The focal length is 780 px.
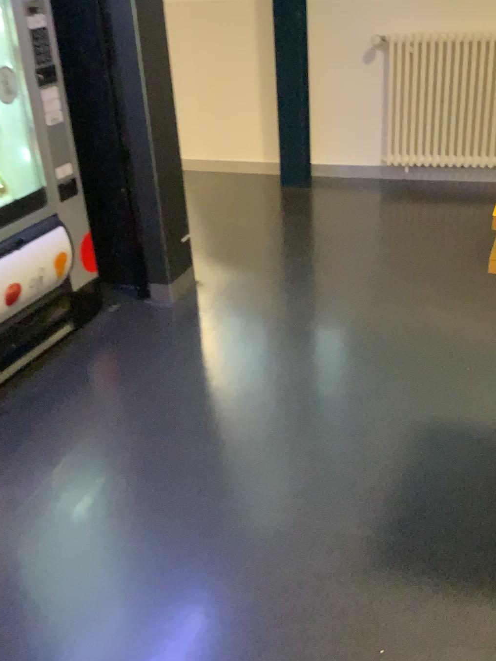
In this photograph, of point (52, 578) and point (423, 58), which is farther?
point (423, 58)

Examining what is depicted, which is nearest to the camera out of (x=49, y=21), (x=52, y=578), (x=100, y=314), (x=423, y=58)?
(x=52, y=578)

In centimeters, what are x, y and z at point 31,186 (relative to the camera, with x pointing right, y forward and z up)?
(-82, 298, 54)

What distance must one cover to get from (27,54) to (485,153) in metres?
2.79

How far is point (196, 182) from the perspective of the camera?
4895 mm

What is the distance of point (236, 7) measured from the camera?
15.8ft

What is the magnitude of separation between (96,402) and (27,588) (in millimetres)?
870

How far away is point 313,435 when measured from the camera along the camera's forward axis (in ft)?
8.01

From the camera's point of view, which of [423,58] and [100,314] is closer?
[100,314]

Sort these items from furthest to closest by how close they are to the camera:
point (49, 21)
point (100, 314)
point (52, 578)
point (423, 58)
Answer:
point (423, 58) → point (100, 314) → point (49, 21) → point (52, 578)

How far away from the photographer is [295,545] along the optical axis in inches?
78.8

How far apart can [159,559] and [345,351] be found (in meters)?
1.21

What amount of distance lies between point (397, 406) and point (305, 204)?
7.11 ft

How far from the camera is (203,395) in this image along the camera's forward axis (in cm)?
270

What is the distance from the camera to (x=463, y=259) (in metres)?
3.63

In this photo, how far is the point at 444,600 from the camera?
1802 mm

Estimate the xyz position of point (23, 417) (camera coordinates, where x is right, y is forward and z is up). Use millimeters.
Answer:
(-755, 2641, -292)

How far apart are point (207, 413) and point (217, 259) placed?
1.33 m

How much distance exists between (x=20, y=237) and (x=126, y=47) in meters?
0.86

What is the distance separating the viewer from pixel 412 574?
188 cm

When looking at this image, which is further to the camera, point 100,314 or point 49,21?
point 100,314

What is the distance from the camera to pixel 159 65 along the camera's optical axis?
3150mm

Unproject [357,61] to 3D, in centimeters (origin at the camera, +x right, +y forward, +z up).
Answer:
(64, 464, 158)
